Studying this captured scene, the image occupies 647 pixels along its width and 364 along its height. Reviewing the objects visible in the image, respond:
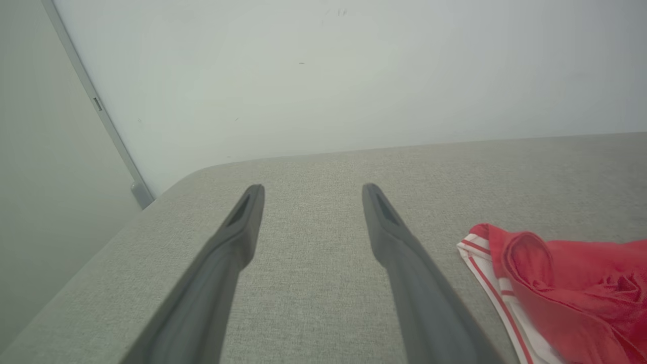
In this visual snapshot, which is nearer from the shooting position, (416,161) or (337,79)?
(416,161)

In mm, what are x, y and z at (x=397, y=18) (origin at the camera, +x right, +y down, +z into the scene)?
(165, -340, 540)

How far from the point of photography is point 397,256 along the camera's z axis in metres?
0.073

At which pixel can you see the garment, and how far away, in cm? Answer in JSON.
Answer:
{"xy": [570, 282], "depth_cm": 16.8}

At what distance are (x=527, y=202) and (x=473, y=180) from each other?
0.068m

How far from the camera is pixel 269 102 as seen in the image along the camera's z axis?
66.8cm

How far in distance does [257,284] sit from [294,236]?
0.225 ft

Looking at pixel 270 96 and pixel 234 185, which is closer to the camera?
pixel 234 185

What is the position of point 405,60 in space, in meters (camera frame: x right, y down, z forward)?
(0.194, -0.266, 0.580)

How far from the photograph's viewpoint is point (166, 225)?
36.9cm

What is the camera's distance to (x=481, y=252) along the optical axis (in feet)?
0.735

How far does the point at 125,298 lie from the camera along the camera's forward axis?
25.9 centimetres

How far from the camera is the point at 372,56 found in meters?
0.584

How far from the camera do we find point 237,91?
26.08 inches

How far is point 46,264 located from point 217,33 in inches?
27.16

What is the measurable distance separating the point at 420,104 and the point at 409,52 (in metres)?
0.129

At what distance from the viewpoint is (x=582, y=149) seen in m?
0.368

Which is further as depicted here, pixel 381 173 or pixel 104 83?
pixel 104 83
